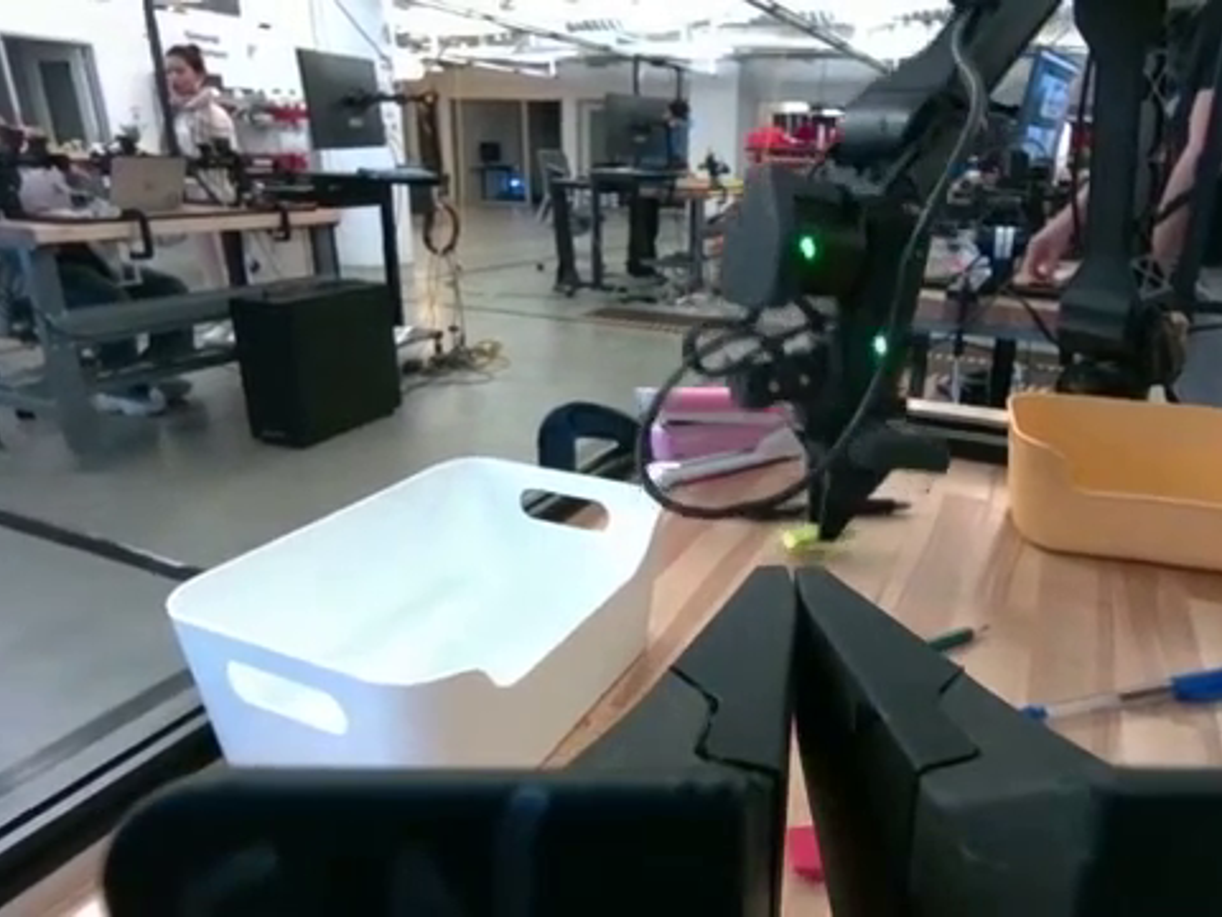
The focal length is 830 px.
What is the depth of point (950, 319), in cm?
173.6
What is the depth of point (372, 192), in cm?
366.7
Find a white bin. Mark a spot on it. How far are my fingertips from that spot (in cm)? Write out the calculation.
Where the fingertips would meet: pixel (805, 609), depth: about 11.0 cm
White bin: pixel (413, 638), depth: about 44.1 cm
Ahead = object depth - fingertip depth = 44.1 - 11.0 = 33.1 cm
Right of the fingertips: about -17.9 cm
Down from the fingertips: about 7.4 cm
Straight-line distance = sqrt(ahead^2 + right^2 + down^2) = sqrt(33.1^2 + (-17.9)^2 + 7.4^2) = 38.4 cm
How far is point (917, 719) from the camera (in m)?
0.065
